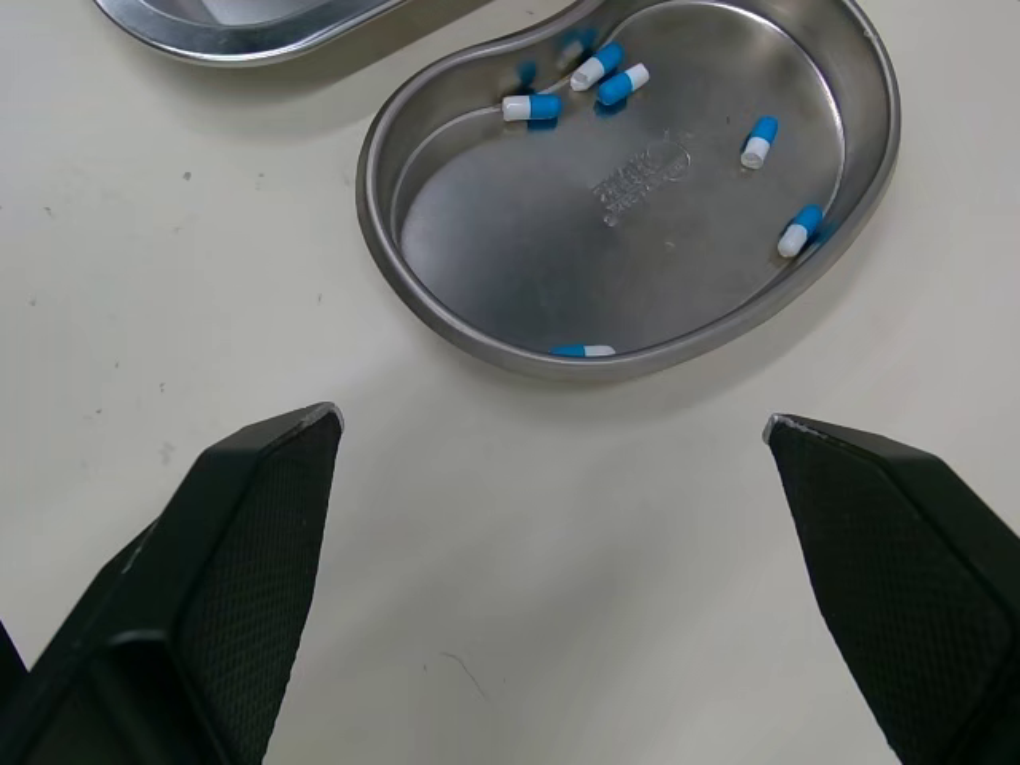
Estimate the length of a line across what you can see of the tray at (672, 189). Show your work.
True span ≈ 15.7 cm
Endpoints: (359, 189), (883, 189)
Apparent span = 883 − 359 = 524 px
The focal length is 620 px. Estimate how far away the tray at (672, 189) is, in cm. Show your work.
Distance = focal length × true span ÷ apparent span = 620 × 15.7 ÷ 524 = 18.6 cm
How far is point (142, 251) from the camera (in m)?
0.185
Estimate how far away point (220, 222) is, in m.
0.189
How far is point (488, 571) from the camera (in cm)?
16.5
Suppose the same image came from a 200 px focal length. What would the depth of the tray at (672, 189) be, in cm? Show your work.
Distance = focal length × true span ÷ apparent span = 200 × 15.7 ÷ 524 = 6.0 cm
